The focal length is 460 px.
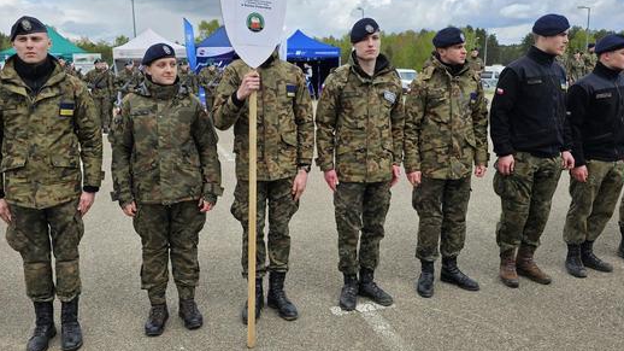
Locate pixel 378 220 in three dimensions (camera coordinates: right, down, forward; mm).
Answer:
(519, 345, 3646)

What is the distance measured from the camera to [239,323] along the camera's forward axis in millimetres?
3368

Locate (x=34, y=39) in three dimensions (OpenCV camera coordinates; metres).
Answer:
(-1.71, -0.84, 2.79)

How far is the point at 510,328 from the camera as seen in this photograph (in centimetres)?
332

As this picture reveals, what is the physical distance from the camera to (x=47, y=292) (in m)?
3.10

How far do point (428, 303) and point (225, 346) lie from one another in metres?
1.60

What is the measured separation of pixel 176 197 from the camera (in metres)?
3.08

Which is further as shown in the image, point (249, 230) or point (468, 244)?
point (468, 244)

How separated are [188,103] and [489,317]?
265 centimetres

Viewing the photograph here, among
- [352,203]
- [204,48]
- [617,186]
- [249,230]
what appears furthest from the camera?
[204,48]

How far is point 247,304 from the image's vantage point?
3.33 meters

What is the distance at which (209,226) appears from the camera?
5381mm

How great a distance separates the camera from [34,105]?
2820 mm

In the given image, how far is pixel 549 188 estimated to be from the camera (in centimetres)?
400

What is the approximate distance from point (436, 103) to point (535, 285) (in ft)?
5.91

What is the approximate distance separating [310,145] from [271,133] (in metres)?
0.33

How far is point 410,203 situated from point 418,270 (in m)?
2.18

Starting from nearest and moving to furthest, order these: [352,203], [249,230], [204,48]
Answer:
[249,230] → [352,203] → [204,48]

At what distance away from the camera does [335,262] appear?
4459 mm

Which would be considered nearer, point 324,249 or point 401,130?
point 401,130

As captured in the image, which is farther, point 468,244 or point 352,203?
point 468,244

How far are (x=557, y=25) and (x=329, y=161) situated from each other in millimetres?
2165

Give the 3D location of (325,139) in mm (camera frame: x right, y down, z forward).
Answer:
(104, -274, 3505)
